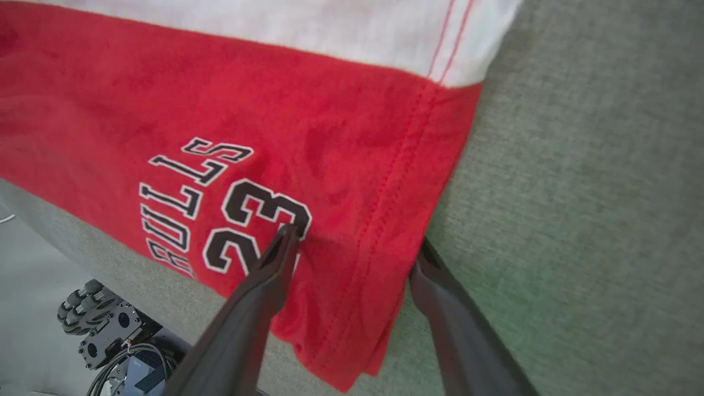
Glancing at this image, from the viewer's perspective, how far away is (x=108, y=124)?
0.485 feet

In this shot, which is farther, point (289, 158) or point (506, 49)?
point (289, 158)

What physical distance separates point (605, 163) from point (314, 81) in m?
0.11

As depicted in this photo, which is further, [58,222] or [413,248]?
[58,222]

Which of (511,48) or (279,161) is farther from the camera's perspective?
(279,161)

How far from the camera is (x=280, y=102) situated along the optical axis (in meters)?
0.12

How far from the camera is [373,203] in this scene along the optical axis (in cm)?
10.6

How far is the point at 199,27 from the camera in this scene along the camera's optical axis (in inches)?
5.01

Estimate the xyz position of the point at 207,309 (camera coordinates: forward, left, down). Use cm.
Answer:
(16.2, 8.8, 5.6)

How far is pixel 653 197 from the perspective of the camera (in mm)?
83

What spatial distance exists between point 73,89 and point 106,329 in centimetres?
42.3

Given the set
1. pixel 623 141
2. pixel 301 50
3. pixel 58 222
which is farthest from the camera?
pixel 58 222

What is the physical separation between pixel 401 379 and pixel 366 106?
0.12m

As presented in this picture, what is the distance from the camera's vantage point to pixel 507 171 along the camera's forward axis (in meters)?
0.10

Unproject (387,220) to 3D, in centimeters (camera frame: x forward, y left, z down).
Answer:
(10.4, -1.3, 0.1)

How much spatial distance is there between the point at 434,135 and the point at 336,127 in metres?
0.04

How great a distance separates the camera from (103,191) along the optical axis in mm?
155

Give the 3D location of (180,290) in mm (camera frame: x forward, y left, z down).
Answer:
(168, 108, 46)

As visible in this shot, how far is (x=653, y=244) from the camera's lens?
8.4cm

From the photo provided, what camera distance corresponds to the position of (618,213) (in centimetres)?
8.7

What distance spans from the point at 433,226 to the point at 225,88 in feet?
0.38

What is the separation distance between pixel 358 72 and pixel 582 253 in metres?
0.11

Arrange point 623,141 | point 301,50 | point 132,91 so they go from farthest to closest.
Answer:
point 132,91
point 301,50
point 623,141
